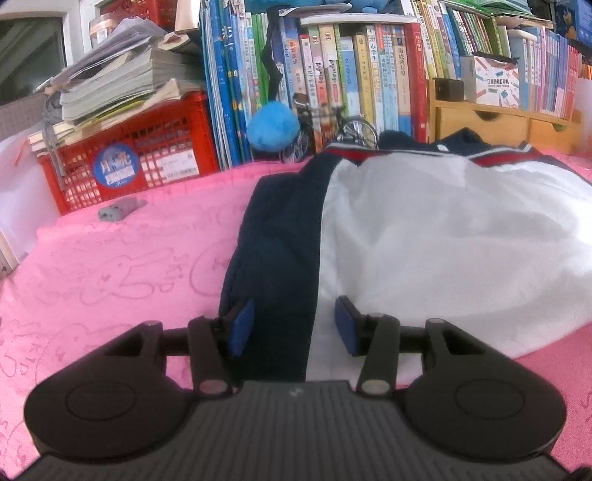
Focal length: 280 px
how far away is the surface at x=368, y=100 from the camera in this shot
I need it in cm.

42.0 cm

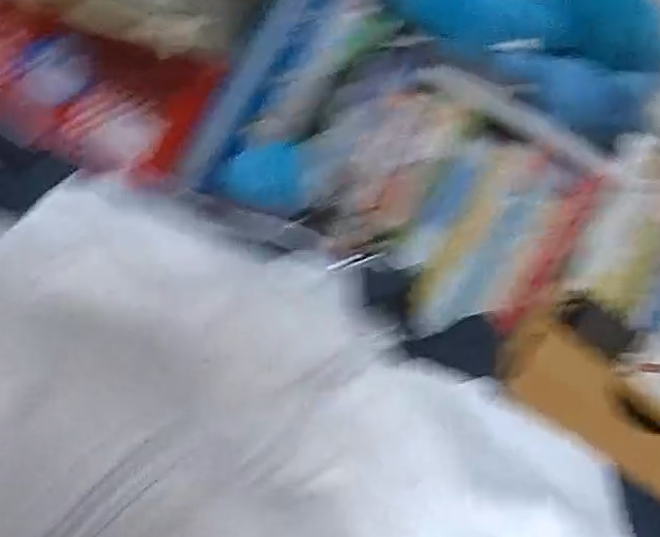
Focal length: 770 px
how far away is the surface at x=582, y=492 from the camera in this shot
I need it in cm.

43.4 cm

